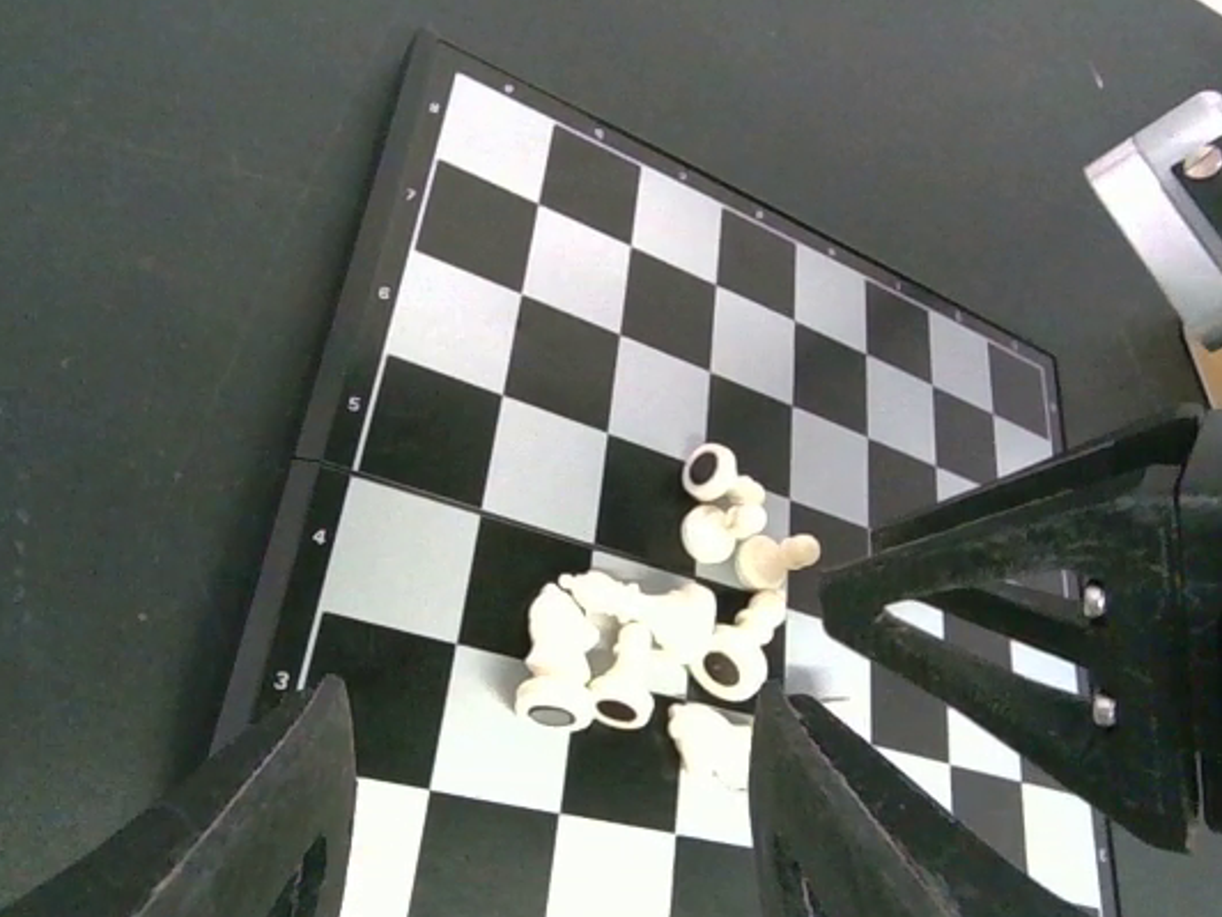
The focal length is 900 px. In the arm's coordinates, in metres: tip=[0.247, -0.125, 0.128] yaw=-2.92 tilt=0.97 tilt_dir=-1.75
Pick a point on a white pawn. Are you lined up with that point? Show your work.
White pawn: pixel (554, 697)
Going straight down, the gripper lands at: (284, 778)
Error right in the picture ≈ 0.048 m
Error up in the picture ≈ 0.017 m
Picture right, in the arm's axes = (cos(yaw), sin(yaw)) = (cos(-2.92), sin(-2.92)) = (-0.976, -0.220)
Picture up, in the arm's axes = (-sin(yaw), cos(yaw)) = (0.220, -0.976)
Move = error right × picture right + error up × picture up = 0.048 × (-0.976, -0.220) + 0.017 × (0.220, -0.976) = (-0.043, -0.027) m
New position = tip + move = (0.247, -0.125) + (-0.043, -0.027) = (0.204, -0.152) m
Distance to move = √((-0.043)² + (-0.027)²) = 0.051 m
Lined up (within 0.02 m)? 0.051 ≥ 0.02, so no
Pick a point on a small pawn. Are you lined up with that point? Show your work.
Small pawn: pixel (713, 745)
Going straight down, the gripper lands at: (284, 778)
Error right in the picture ≈ 0.094 m
Error up in the picture ≈ 0.009 m
Picture right, in the arm's axes = (cos(yaw), sin(yaw)) = (cos(-2.92), sin(-2.92)) = (-0.976, -0.220)
Picture up, in the arm's axes = (-sin(yaw), cos(yaw)) = (0.220, -0.976)
Move = error right × picture right + error up × picture up = 0.094 × (-0.976, -0.220) + 0.009 × (0.220, -0.976) = (-0.090, -0.029) m
New position = tip + move = (0.247, -0.125) + (-0.090, -0.029) = (0.157, -0.154) m
Distance to move = √((-0.090)² + (-0.029)²) = 0.095 m
Lined up (within 0.02 m)? 0.095 ≥ 0.02, so no
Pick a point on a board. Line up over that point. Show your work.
Board: pixel (570, 309)
Going straight down, the gripper lands at: (284, 778)
Error right in the picture ≈ 0.059 m
Error up in the picture ≈ 0.124 m
Picture right, in the arm's axes = (cos(yaw), sin(yaw)) = (cos(-2.92), sin(-2.92)) = (-0.976, -0.220)
Picture up, in the arm's axes = (-sin(yaw), cos(yaw)) = (0.220, -0.976)
Move = error right × picture right + error up × picture up = 0.059 × (-0.976, -0.220) + 0.124 × (0.220, -0.976) = (-0.030, -0.134) m
New position = tip + move = (0.247, -0.125) + (-0.030, -0.134) = (0.217, -0.259) m
Distance to move = √((-0.030)² + (-0.134)²) = 0.137 m
Lined up before moving (within 0.02 m)? 0.137 ≥ 0.02, so no
